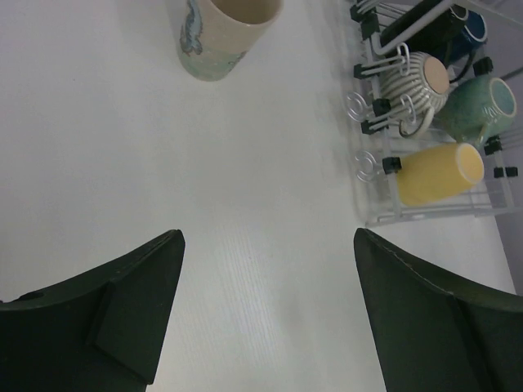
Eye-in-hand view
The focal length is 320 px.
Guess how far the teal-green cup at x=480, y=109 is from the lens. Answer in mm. I'd say 518 mm.
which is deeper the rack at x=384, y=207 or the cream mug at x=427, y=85 The rack, I'd say.
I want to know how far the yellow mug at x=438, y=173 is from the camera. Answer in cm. I'd say 42.5 cm.
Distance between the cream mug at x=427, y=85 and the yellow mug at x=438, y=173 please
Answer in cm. They're about 13.3 cm apart.
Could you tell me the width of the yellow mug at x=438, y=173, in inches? Approximately 2.8 in.
